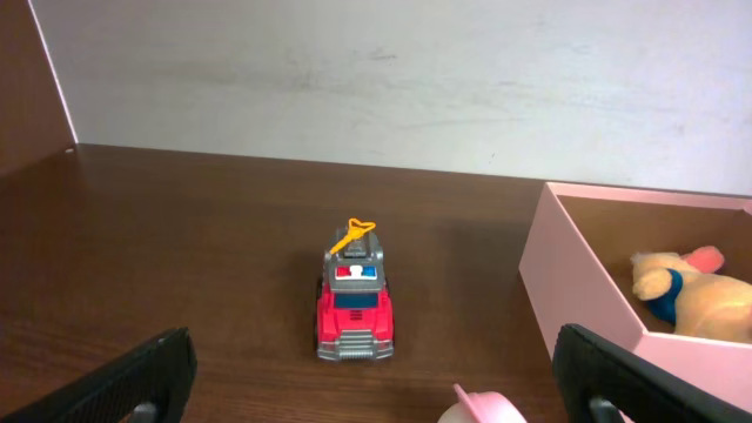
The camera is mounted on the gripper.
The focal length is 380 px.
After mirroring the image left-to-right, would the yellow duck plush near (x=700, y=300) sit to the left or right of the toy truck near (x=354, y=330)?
left
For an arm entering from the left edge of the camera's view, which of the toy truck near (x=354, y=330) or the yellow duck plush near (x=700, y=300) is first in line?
the toy truck
